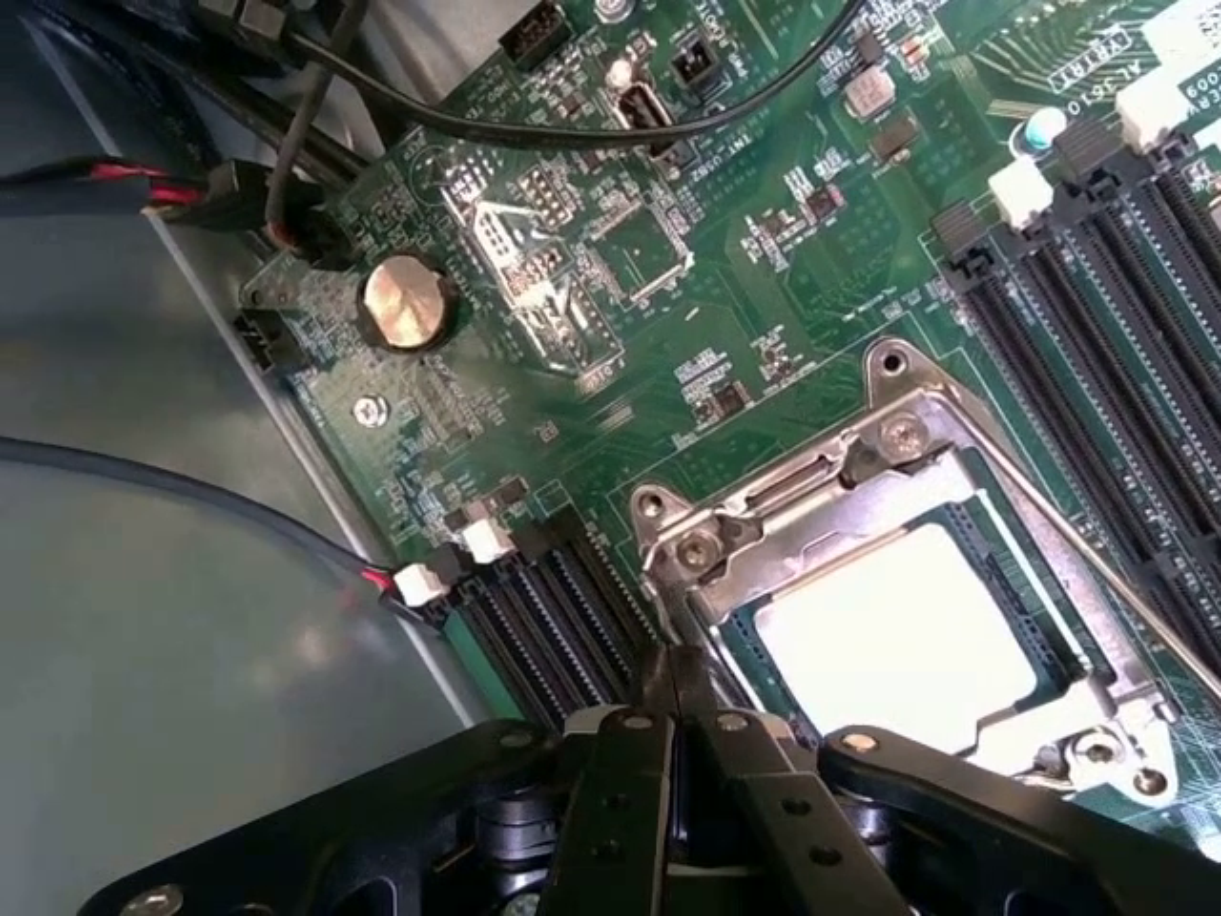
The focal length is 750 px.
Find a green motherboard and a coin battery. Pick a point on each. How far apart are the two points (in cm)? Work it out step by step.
Green motherboard: at (764, 266), depth ≈ 14.6 cm
Coin battery: at (403, 300), depth ≈ 16.4 cm
Gap across the image ≈ 7.5 cm
Depth gap = 16.4 - 14.6 = 1.8 cm
Straight-line distance = √(gap across the image² + depth gap²) = √(7.5² + 1.8²) = 7.7 cm
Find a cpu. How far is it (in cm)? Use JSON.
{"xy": [893, 642], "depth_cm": 14.5}
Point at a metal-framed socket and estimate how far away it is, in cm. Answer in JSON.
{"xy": [802, 500], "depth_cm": 14.7}
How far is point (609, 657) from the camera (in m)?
0.168
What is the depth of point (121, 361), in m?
0.147
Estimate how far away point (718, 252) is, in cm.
14.8
